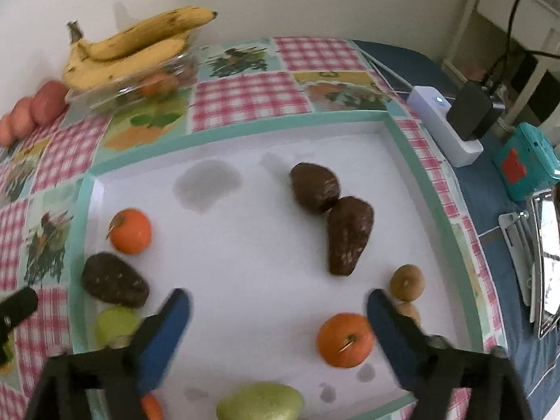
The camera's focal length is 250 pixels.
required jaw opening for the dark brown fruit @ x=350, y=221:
28 millimeters
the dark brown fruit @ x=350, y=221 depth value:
156 millimeters
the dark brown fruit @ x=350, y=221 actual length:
53 millimeters
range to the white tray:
181 millimeters
